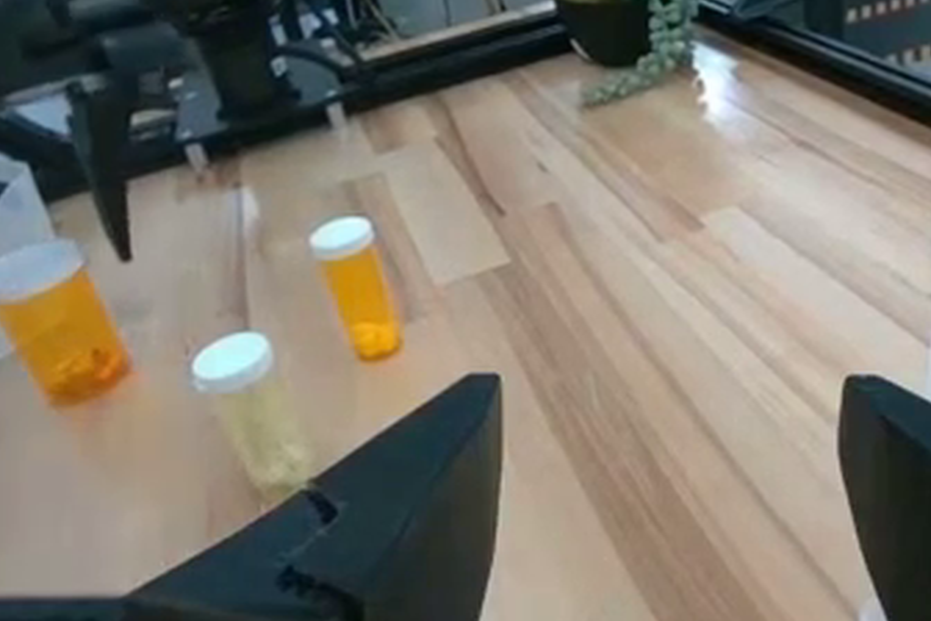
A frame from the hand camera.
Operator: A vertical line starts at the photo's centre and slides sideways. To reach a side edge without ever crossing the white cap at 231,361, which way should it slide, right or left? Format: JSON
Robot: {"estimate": "right"}
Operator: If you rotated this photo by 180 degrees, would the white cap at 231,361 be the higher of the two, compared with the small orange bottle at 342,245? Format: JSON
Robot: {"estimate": "yes"}
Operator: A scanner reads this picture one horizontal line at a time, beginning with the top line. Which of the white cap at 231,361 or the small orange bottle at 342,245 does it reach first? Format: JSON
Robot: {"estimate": "the small orange bottle"}
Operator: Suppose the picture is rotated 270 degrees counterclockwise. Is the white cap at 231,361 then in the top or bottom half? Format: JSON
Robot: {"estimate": "top"}
